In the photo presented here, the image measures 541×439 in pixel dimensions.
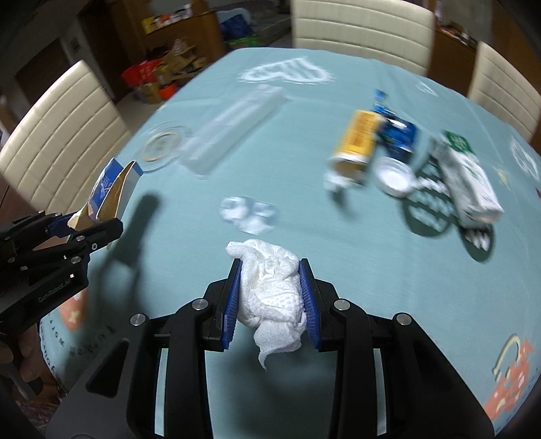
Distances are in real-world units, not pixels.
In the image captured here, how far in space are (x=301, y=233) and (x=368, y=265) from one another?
0.197ft

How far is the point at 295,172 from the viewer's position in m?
0.197

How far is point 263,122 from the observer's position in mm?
240

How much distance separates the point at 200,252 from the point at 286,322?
0.106 m

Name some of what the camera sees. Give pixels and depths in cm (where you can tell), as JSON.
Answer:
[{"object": "yellow carton", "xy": [358, 142], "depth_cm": 16.6}, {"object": "green-and-white carton", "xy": [470, 176]}, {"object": "white lid", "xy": [394, 176], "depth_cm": 18.0}, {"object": "blue wrapper", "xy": [397, 130], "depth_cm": 18.3}, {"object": "crumpled white paper towel", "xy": [271, 290], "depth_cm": 9.7}]

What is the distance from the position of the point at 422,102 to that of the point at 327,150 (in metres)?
0.247

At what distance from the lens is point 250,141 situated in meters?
0.226

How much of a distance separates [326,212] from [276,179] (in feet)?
0.185

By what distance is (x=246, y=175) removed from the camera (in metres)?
0.202

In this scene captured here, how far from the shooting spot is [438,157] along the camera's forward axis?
0.555 ft

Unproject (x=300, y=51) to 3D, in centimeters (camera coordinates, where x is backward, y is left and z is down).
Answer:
(-38.0, -7.4, -39.8)

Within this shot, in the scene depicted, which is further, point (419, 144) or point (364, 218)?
point (419, 144)

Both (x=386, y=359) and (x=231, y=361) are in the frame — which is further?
(x=231, y=361)

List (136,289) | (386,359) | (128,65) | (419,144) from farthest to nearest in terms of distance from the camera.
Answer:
(128,65) > (419,144) > (136,289) > (386,359)

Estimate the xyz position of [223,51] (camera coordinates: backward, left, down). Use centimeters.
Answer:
(-165.5, 49.5, -175.9)

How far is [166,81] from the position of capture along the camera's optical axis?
170.8 centimetres

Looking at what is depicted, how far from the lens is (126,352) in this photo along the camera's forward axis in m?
0.048

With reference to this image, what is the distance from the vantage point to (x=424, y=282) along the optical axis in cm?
13.2
